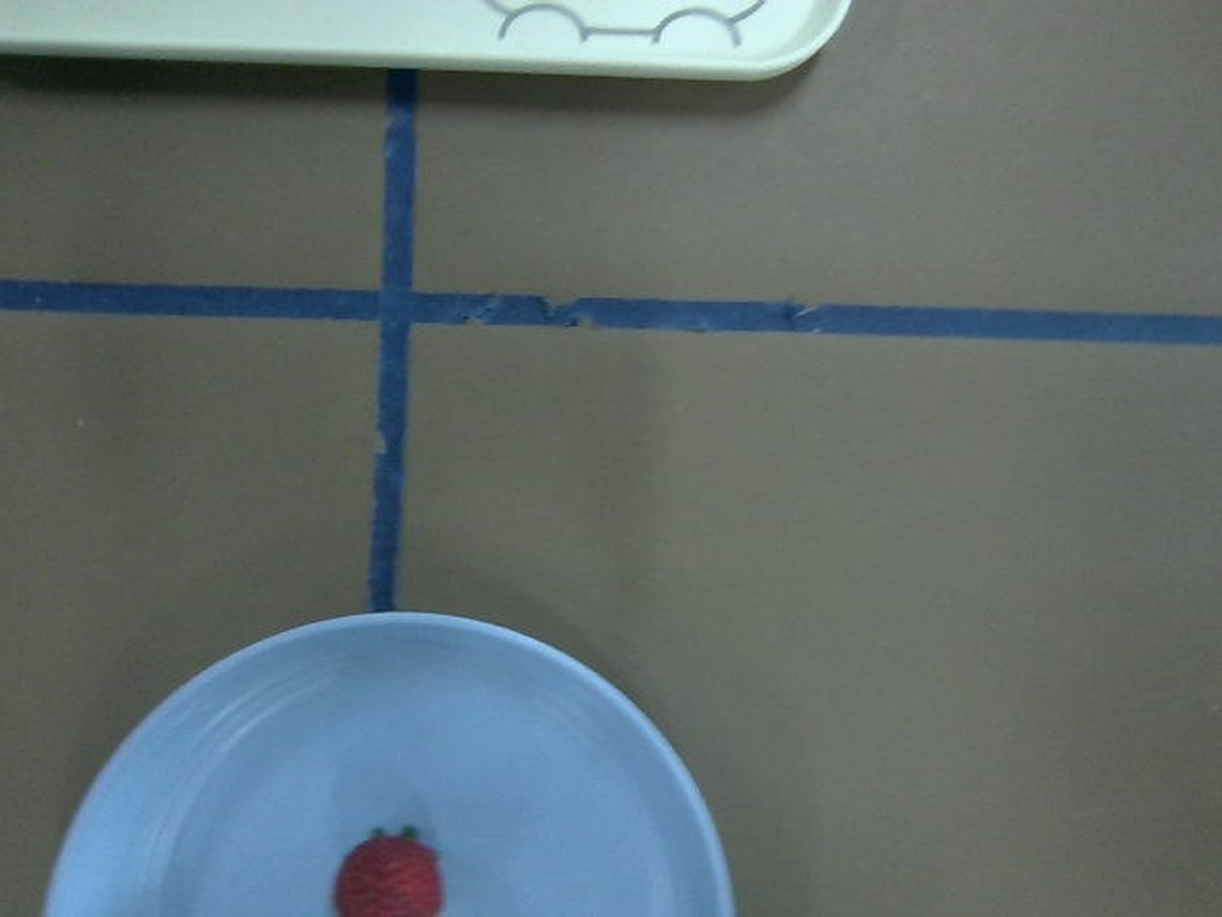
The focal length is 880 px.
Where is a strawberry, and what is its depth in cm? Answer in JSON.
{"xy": [388, 877], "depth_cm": 29.7}
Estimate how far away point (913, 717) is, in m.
0.319
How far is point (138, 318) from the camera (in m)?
0.312
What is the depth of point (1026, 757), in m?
0.320
